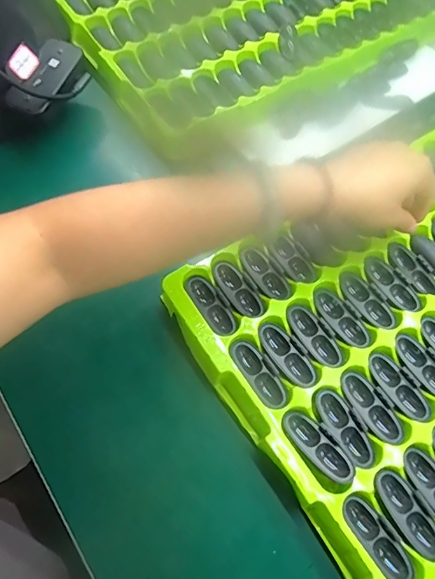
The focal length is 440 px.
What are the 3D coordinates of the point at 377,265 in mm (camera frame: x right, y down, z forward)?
(155, -22, 420)

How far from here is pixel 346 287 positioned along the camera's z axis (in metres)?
0.410

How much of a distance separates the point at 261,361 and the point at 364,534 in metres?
0.152

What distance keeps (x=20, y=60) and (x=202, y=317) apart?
34.0 centimetres

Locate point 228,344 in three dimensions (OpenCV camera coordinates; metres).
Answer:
(0.010, 0.049, 0.379)

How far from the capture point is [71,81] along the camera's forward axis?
0.495 m

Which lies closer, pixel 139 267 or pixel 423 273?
pixel 139 267

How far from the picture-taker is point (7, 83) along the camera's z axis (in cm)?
47.4

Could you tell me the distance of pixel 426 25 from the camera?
57.6cm

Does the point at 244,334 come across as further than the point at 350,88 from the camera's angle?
No

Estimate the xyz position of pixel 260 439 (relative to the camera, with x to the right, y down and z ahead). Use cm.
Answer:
(3.5, 12.4, 35.6)

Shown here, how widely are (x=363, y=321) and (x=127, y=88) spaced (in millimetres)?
370

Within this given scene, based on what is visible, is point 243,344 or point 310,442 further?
point 243,344

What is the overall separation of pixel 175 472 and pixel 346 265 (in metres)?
0.242

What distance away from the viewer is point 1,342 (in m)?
0.279

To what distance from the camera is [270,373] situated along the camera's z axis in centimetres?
37.5

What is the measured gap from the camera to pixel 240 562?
1.087ft

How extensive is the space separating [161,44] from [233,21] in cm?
10.0

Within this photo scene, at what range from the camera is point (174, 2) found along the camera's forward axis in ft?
1.988

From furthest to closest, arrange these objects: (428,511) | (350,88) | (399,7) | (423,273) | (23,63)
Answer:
(399,7) > (350,88) > (23,63) > (423,273) > (428,511)

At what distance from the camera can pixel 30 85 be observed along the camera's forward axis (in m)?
0.486

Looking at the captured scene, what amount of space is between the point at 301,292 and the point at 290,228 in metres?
0.072

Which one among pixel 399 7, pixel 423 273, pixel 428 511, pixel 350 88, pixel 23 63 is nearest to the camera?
pixel 428 511
